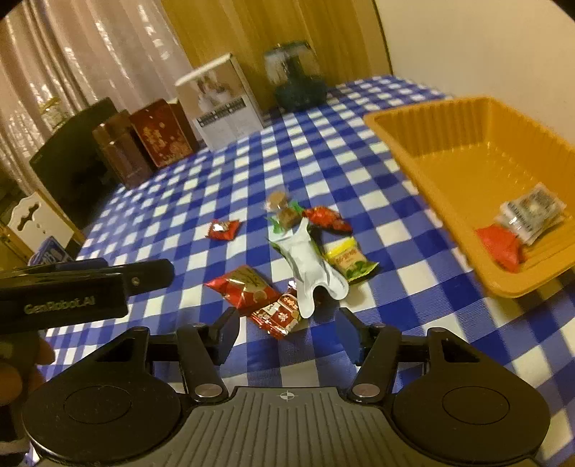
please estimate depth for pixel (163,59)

Maybe 110.8 centimetres.

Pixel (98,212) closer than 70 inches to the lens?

yes

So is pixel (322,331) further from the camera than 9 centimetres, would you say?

yes

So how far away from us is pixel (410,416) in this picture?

Somewhere near 4.5 centimetres.

